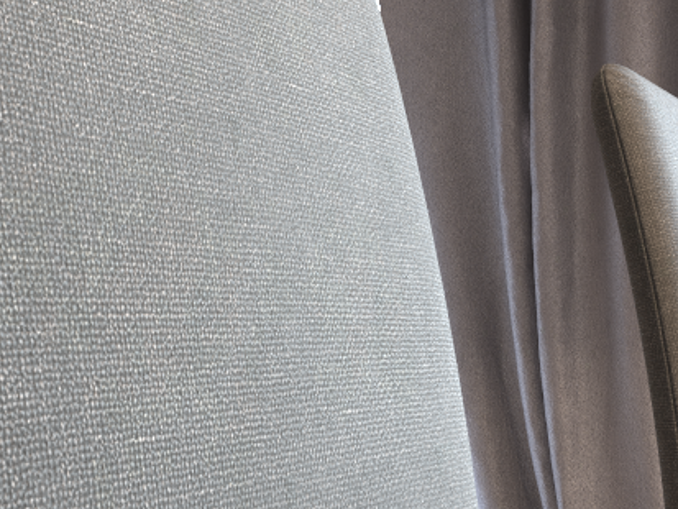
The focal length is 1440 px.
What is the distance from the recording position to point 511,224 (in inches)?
125

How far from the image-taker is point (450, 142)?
133 inches

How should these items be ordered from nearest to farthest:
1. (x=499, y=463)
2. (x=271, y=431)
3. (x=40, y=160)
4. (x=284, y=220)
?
(x=40, y=160)
(x=271, y=431)
(x=284, y=220)
(x=499, y=463)

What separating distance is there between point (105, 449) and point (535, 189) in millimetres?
2838

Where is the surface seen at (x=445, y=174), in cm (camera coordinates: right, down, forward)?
(24, -18, 336)

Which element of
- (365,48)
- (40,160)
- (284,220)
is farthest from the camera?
(365,48)

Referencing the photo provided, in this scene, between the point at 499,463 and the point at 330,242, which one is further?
the point at 499,463

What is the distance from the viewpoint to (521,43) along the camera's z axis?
3233mm

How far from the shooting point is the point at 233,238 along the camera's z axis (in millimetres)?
388

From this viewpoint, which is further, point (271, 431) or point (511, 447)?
point (511, 447)

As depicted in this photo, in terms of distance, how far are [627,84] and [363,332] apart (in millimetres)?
454

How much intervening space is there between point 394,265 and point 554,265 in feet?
8.70

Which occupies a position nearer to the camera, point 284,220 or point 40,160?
point 40,160

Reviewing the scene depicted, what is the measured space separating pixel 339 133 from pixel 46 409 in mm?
169

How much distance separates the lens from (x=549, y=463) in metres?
3.12

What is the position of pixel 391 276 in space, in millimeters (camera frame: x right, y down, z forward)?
(17, 7, 468)

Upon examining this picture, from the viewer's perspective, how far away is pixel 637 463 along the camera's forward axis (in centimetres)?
291

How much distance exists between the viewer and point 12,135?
1.06 ft

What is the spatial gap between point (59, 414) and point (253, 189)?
0.10 meters

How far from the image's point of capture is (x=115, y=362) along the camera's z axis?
34cm

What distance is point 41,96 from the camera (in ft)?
1.09

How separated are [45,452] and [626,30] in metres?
2.85

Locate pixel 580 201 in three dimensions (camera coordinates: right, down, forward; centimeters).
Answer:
(52, -11, 313)
